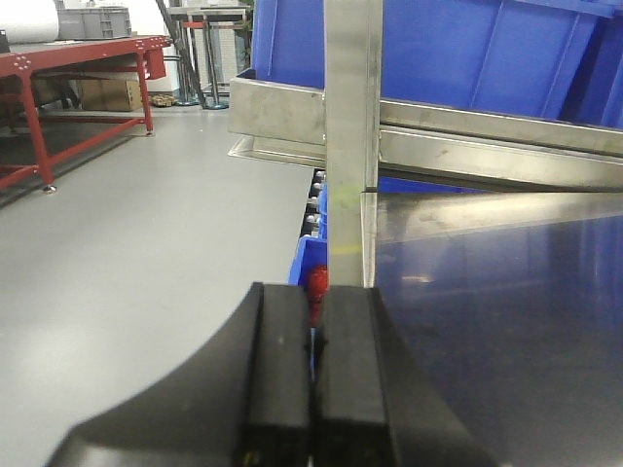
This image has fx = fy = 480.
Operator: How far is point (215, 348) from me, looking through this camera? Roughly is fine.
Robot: 9cm.
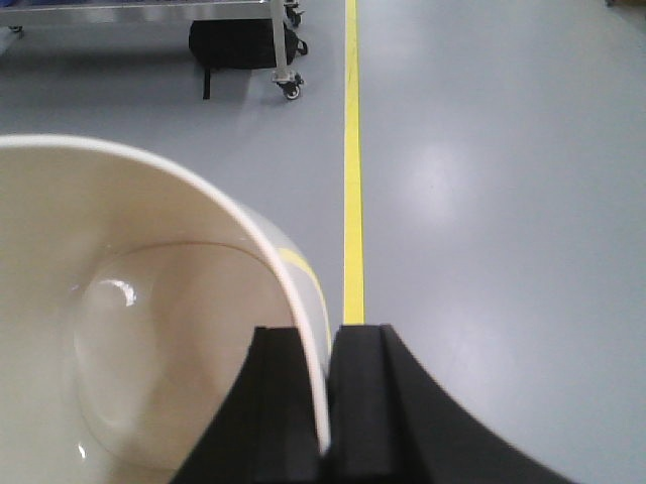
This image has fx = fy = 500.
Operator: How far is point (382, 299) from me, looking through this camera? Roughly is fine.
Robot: 162cm.
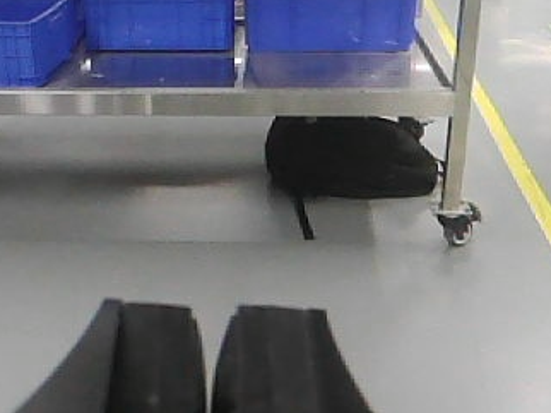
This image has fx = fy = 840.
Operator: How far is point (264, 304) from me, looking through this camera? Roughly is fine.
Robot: 194cm.
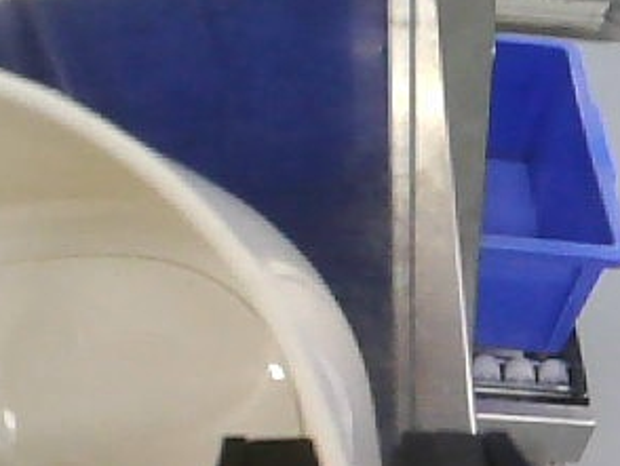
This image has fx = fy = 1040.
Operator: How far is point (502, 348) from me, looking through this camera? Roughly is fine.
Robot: 101cm.
